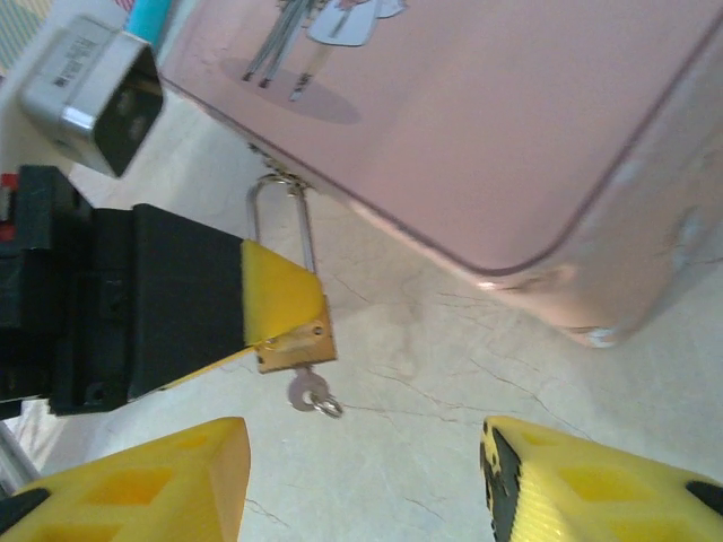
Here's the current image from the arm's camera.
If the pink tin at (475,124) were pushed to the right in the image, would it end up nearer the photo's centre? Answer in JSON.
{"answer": "no"}
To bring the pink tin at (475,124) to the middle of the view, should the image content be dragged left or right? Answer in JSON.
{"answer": "left"}
